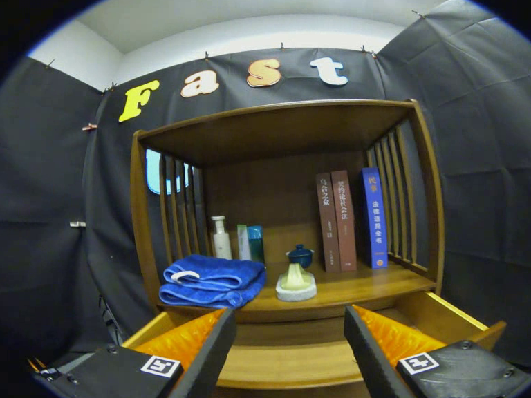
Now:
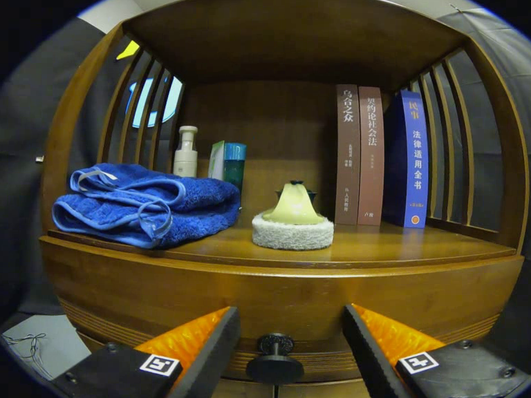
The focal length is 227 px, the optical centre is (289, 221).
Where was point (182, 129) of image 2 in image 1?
[214, 218]
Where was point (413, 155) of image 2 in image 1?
[373, 220]
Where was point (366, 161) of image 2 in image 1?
[341, 230]
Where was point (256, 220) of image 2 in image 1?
[277, 288]
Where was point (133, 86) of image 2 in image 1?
[169, 189]
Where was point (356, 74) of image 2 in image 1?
[332, 147]
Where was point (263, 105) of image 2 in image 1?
[265, 183]
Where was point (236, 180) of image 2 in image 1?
[259, 251]
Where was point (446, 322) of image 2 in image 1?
hidden
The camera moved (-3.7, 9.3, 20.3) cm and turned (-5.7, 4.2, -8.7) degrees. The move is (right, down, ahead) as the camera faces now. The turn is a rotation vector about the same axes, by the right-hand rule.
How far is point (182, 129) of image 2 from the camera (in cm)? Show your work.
Same point in image 1: (214, 218)
Lens distortion: too large to triangulate
Estimated depth ≈ 34.6 cm
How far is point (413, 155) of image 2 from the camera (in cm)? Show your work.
Same point in image 1: (373, 220)
Lens distortion: too large to triangulate
Estimated depth ≈ 29.9 cm
